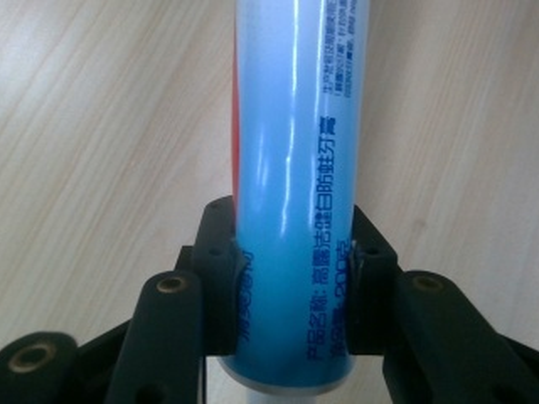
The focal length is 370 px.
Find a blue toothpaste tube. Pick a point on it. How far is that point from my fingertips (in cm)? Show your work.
Where the fingertips would meet: pixel (273, 226), depth ≈ 11.4 cm
Blue toothpaste tube: pixel (300, 37), depth ≈ 7.4 cm
Ahead = object depth − fingertip depth = 7.4 − 11.4 = -4.0 cm
Right of the fingertips ≈ 0.2 cm
Down from the fingertips ≈ -4.1 cm
Straight-line distance = √(ahead² + right² + down²) = √((-4.0)² + 0.2² + (-4.1)²) = 5.7 cm
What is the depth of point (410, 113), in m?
0.172
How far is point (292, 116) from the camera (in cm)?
7.6
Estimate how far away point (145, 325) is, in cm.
6.0
